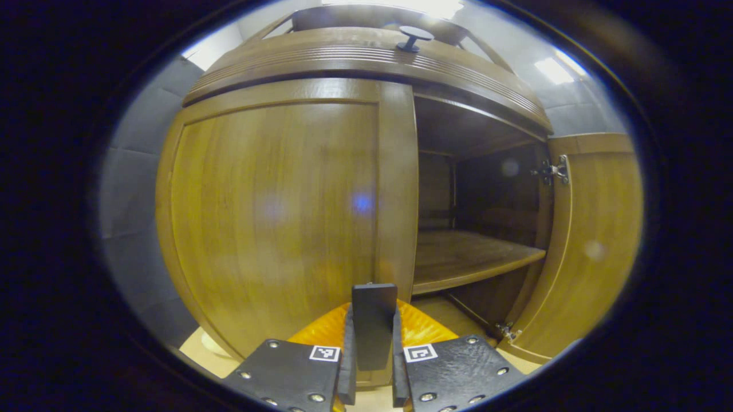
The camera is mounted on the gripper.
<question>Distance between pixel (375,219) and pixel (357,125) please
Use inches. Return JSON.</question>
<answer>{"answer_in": 4}</answer>
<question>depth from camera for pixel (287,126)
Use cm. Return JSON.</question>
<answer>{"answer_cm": 13}</answer>
